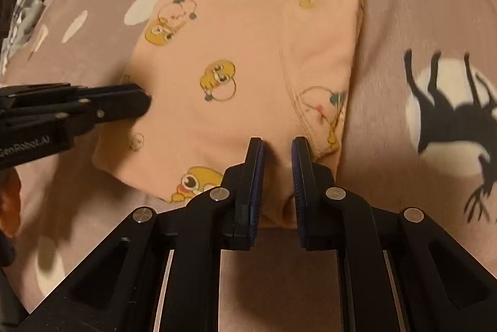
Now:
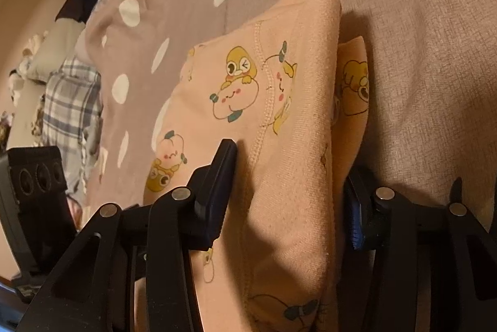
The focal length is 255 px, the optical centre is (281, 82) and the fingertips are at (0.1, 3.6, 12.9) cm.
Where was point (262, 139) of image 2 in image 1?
[289, 10]
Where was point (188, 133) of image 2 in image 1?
out of view
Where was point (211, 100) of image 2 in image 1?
out of view
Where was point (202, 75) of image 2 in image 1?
out of view
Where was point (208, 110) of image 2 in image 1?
out of view
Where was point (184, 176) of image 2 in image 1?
[192, 32]
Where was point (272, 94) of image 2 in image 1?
out of view
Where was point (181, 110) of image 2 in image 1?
out of view
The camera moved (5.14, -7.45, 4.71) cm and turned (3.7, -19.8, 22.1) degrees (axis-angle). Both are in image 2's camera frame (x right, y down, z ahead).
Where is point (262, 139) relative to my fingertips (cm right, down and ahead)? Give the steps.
In image 1: (289, 10)
Lens distortion: small
With the camera's turn undone = (289, 10) rotated by (-3.7, 19.8, -22.1) degrees = (352, 9)
Shift in y = 9 - 139 = -130 px
Pixels from centre = 9 - 82 = -73 px
Depth = (focal length * move down - pixels from centre * move ahead) / shift = (255 * (-7.45) - (-73) * 4.71) / (-130) = (-1899.75 - (-343.83)) / (-130) = -1555.92 / (-130) = 12.0 cm
Right of the camera = (x - centre x) * depth / focal length = (262 - 281) * 12.0 / 255 = -0.9 cm
Down from the camera = (y - centre y) * depth / focal length = (139 - 82) * 12.0 / 255 = 2.7 cm
Offset = (right, down, depth) - fingertips = (-0.9, 2.7, 12.0) - (0.1, 3.6, 12.9) = (-1.0, -0.9, -0.9) cm
Is that point where the fingertips would close? maybe
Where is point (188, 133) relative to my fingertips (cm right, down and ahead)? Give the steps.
In image 1: out of view, so can't triangulate
Depth ~ 16.7 cm
Right of the camera ~ -6.5 cm
Down from the camera ~ 3.5 cm
Offset = (right, down, depth) - fingertips = (-6.5, 3.5, 16.7) - (0.1, 3.6, 12.9) = (-6.6, -0.1, 3.8) cm
Is that point where the fingertips would close? no
